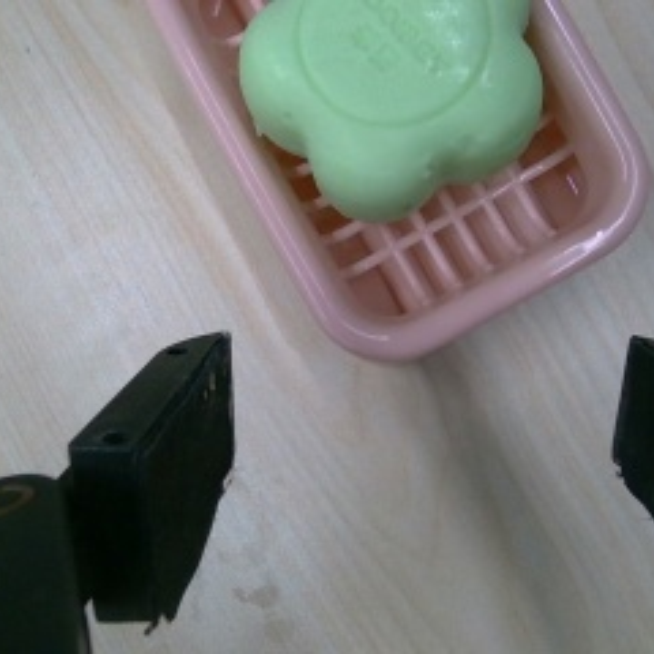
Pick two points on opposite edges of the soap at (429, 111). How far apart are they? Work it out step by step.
Physical size ≈ 6.1 cm
Edge pixels: (249, 111), (540, 111)
Size in pixels = 540 − 249 = 291 px
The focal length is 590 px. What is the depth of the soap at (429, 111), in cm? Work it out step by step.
Distance from the camera = focal length × physical size ÷ size in pixels = 590 × 6.1 ÷ 291 = 12.4 cm
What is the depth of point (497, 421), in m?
0.166
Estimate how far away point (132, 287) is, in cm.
17.3
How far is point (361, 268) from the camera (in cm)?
15.2
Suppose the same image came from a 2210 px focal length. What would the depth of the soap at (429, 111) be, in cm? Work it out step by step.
Distance from the camera = focal length × physical size ÷ size in pixels = 2210 × 6.1 ÷ 291 = 46.3 cm
